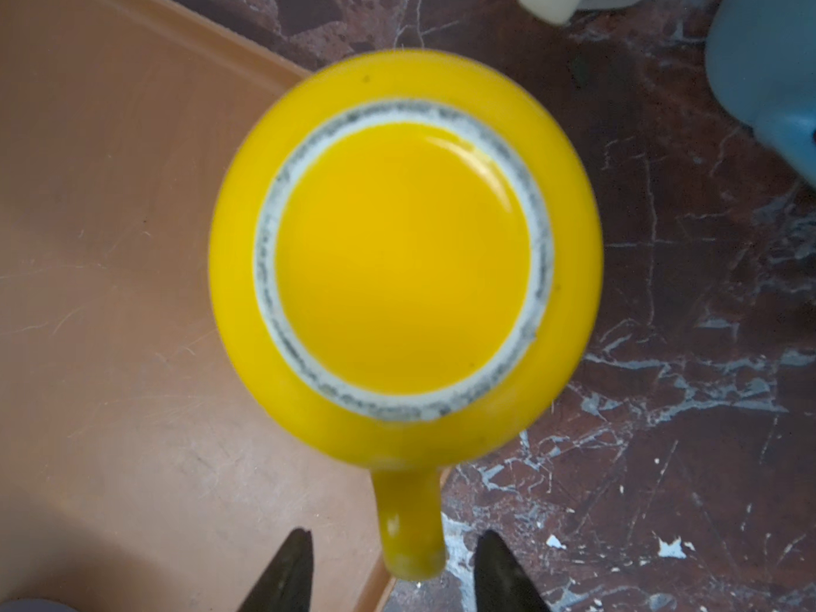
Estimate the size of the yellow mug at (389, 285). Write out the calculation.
Physical span ≈ 7.3 cm
Edges: (291, 433), (521, 88)
Span in pixels = √((521 − 291)² + (433 − 88)²) = 415 px
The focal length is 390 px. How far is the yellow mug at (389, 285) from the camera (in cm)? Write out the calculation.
Depth = focal length × physical span / span in pixels = 390 × 7.3 / 415 = 6.9 cm
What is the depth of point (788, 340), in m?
0.162
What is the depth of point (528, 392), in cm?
7.1
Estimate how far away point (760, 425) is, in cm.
16.6
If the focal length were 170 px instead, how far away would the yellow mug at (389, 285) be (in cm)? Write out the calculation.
Depth = focal length × physical span / span in pixels = 170 × 7.3 / 415 = 3.0 cm
